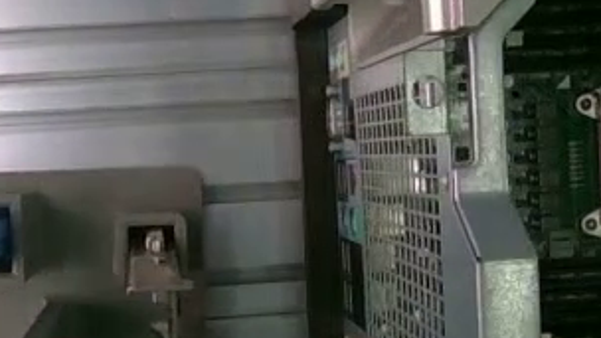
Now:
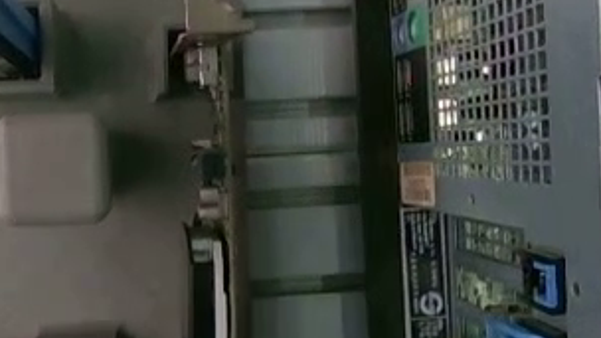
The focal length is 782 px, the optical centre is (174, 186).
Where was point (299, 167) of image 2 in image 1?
[254, 328]
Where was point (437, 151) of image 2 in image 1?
out of view
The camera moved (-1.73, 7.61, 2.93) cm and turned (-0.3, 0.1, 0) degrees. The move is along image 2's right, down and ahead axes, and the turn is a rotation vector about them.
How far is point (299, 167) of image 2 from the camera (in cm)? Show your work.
Same point in image 1: (254, 328)
Lens distortion: small
With the camera's turn undone = (254, 328) rotated by (0.3, -0.1, 0) degrees = (253, 324)
Shift in y = 324 - 167 = 157 px
Pixels from centre = 324 - 186 = 138 px
Depth = (focal length * move down - pixels from centre * move ahead) / shift = (782 * 7.61 - 138 * 2.93) / 157 = (5951.02 - 404.34) / 157 = 5546.68 / 157 = 35.3 cm
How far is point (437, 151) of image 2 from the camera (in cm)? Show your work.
Same point in image 1: out of view, so can't triangulate
Depth: about 28.9 cm
